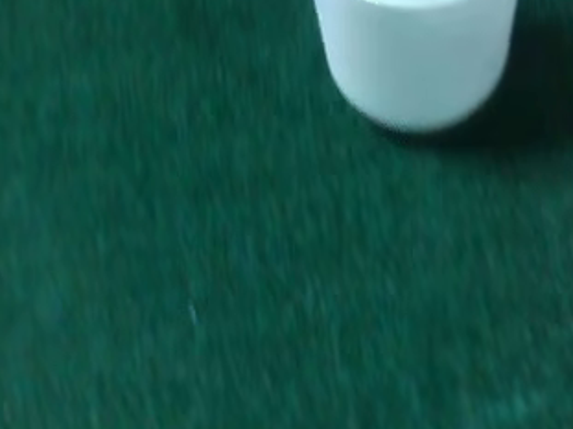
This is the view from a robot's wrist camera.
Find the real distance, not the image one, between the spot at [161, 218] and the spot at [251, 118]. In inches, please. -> roughly 2in
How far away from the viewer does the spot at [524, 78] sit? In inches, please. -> It's roughly 17in from the lens.
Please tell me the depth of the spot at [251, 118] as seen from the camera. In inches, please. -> Roughly 17in.
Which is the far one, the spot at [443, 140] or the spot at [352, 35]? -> The spot at [443, 140] is more distant.
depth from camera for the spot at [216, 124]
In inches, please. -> 17in or so.
